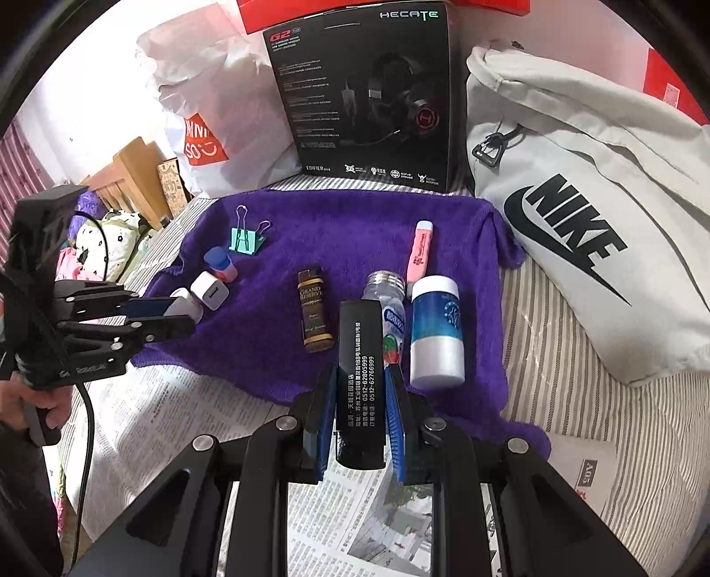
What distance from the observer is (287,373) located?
20.3 cm

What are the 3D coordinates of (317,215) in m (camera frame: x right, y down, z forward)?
(-0.050, -0.098, 0.295)

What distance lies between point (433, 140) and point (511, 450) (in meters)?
0.296

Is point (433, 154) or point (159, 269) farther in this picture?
point (159, 269)

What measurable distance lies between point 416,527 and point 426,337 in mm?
132

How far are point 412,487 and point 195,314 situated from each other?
0.248 m

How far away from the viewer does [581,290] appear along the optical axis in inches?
6.57

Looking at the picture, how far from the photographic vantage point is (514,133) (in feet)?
0.641

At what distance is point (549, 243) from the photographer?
0.186m

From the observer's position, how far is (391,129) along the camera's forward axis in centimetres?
26.4

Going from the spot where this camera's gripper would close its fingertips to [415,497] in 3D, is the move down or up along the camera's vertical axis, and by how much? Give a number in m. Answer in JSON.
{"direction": "down", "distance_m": 0.092}

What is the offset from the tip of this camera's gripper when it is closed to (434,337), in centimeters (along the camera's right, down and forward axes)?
(4.5, -1.4, 3.7)

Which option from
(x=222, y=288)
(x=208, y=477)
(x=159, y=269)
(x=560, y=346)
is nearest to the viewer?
(x=208, y=477)

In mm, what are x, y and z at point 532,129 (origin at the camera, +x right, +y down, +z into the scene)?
(160, -161, 179)

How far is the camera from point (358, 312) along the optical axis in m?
0.131

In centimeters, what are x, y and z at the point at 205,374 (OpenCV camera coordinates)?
(-14.1, 6.5, 21.2)

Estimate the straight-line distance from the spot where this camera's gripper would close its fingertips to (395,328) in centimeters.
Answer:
6.2

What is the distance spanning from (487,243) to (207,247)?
307 millimetres

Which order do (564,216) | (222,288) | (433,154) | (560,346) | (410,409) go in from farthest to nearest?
(433,154) > (222,288) > (560,346) > (564,216) > (410,409)

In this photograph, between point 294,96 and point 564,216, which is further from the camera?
point 294,96

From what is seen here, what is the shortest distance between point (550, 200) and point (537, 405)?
0.162 meters

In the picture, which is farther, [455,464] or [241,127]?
[241,127]

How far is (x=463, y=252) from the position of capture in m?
0.238

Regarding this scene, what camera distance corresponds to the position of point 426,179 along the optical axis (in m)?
0.304

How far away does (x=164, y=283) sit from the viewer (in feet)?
0.810

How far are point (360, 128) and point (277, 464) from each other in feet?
1.084

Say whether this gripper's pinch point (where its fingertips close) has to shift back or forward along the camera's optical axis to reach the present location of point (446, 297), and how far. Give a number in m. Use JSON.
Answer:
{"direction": "forward", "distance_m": 0.052}
